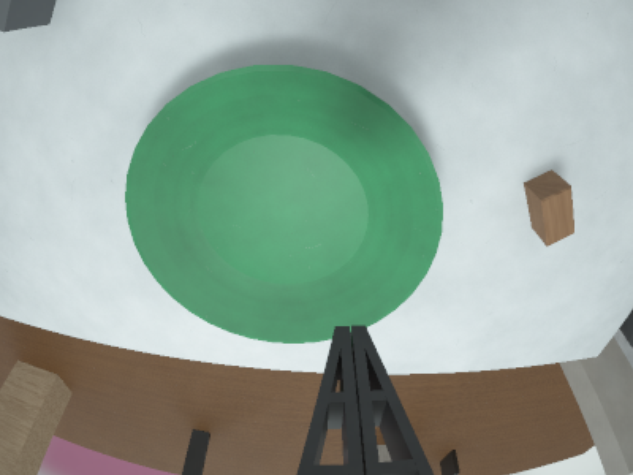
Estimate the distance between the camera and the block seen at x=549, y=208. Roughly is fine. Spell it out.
Seventeen centimetres.

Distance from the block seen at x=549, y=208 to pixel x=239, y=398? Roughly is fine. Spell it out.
Two hundred thirty-one centimetres.

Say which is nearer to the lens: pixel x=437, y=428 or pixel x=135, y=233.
Pixel x=135, y=233.

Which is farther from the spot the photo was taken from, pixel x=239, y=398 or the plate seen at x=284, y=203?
Pixel x=239, y=398.

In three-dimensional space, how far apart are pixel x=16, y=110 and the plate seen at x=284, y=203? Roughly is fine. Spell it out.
Twenty-one centimetres.

